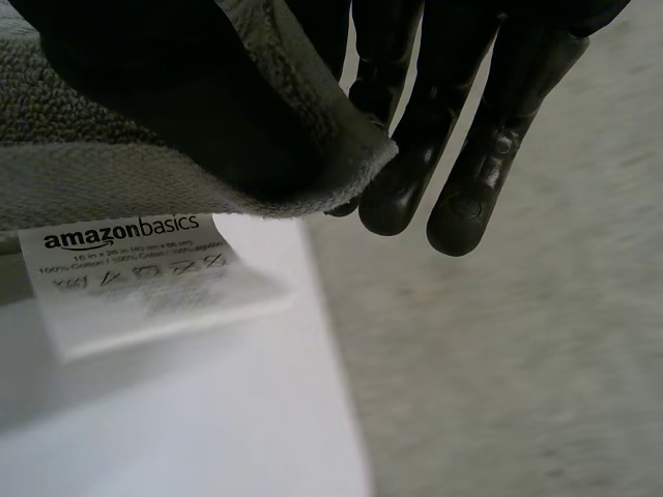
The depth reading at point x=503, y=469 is 0.460 meters.
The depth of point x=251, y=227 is 0.397 meters.
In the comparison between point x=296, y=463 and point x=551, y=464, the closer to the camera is point x=296, y=463.
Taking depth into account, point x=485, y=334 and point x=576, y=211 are 0.167 meters apart.
